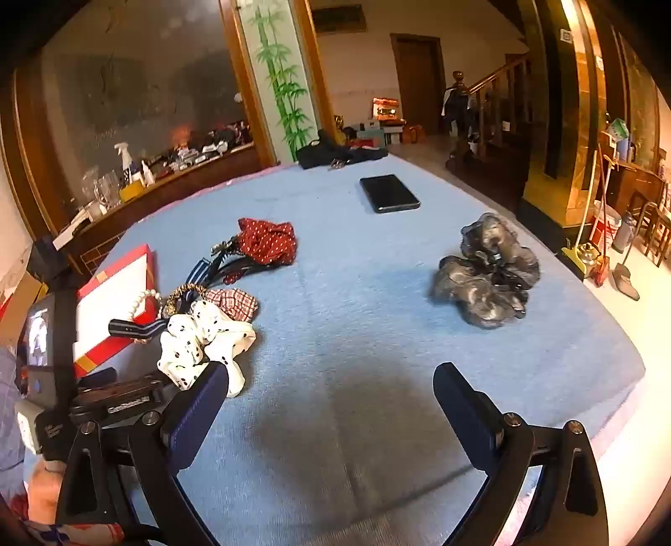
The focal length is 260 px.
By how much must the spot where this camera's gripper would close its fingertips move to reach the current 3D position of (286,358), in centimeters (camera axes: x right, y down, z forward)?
(-4.1, 2.4, 9.3)

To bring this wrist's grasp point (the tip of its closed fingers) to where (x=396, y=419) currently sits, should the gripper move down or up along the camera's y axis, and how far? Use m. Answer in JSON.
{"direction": "down", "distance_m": 0.056}

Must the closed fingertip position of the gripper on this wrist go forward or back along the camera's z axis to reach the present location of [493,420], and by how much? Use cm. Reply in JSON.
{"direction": "back", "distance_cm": 6.7}

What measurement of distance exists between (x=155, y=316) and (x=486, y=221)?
15.75 inches

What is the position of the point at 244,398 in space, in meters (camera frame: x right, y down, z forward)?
(-0.073, 0.092, 0.196)

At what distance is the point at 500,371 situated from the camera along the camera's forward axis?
16.9 centimetres

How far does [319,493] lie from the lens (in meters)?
0.132

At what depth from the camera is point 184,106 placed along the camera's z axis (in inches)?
28.30

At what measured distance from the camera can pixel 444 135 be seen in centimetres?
380.1

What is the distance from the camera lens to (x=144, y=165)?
0.716m

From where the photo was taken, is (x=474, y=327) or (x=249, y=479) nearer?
(x=249, y=479)

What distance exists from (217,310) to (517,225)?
2.082 m

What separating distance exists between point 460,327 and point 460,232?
0.165 metres

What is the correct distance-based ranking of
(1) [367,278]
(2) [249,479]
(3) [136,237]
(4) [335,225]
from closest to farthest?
(2) [249,479] < (1) [367,278] < (4) [335,225] < (3) [136,237]

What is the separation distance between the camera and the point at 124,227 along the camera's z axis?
2.650ft

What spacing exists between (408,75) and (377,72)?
55.4 cm

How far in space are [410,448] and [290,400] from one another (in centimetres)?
9.9

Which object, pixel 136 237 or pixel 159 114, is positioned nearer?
pixel 136 237

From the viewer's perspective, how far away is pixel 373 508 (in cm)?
11.8

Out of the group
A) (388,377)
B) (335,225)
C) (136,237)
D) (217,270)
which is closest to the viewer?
(388,377)

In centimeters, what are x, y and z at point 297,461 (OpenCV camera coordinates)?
(-2.4, 12.1, 15.2)

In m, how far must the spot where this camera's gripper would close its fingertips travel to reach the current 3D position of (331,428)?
0.075

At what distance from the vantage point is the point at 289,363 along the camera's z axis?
0.711 ft

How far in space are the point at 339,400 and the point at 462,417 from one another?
0.122 metres

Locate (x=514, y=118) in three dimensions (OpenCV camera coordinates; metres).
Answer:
(2.108, -1.970, 1.877)

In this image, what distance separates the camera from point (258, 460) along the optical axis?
0.154 metres
